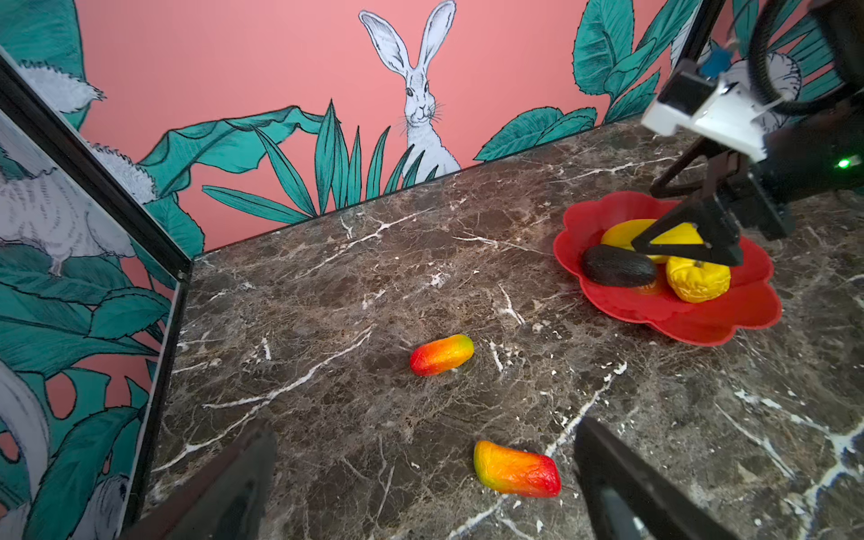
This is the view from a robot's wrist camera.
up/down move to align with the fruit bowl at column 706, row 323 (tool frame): 13.9 cm down
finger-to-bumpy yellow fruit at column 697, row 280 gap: 43.6 cm
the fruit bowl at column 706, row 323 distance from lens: 36.5 cm
